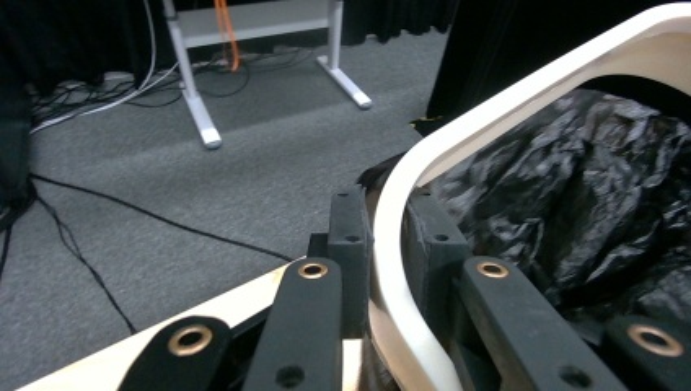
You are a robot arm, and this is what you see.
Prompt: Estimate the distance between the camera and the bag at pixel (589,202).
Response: The range from the camera to the bag at pixel (589,202) is 0.19 metres.

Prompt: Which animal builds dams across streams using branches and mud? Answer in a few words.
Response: The beaver

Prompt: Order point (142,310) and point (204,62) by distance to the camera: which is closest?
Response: Of the two, point (142,310) and point (204,62), the one nearest the camera is point (142,310).

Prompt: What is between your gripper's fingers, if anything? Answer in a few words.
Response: The white rim of a bin

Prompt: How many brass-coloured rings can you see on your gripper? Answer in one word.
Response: Four

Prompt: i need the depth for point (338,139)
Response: Measured from the camera, point (338,139) is 1.57 metres away.

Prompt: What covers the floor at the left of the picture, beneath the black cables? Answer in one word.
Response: Carpet

